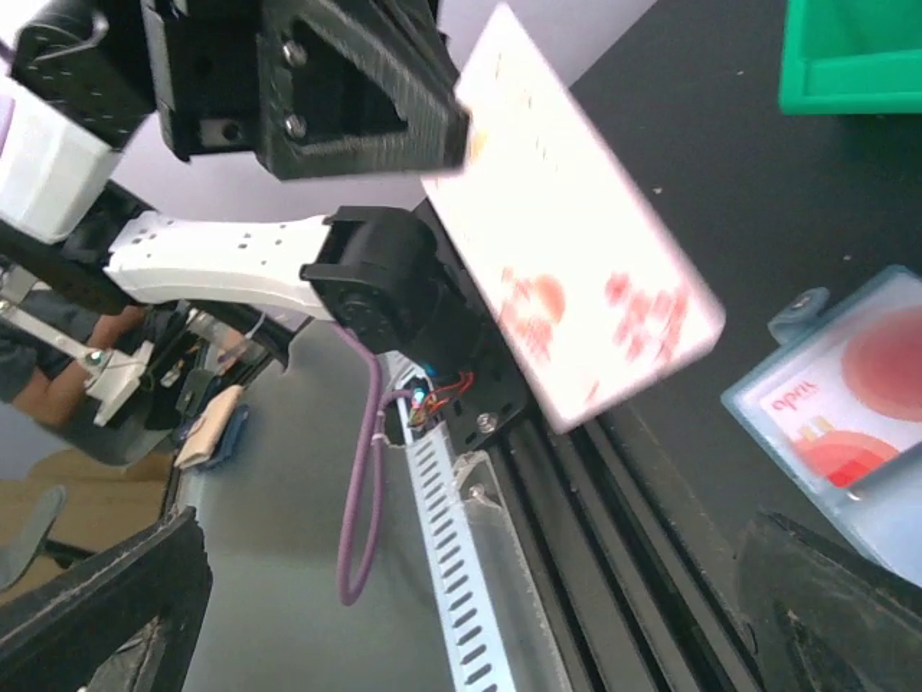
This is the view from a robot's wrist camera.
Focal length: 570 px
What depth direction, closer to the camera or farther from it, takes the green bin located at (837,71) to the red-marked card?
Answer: closer
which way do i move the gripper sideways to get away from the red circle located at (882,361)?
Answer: left
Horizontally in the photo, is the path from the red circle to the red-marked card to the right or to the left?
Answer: left
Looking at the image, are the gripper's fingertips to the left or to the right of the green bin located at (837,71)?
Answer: left
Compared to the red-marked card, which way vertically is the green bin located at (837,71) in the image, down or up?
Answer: up
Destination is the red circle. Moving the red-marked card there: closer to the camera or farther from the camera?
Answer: farther
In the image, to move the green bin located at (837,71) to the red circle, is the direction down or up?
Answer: down
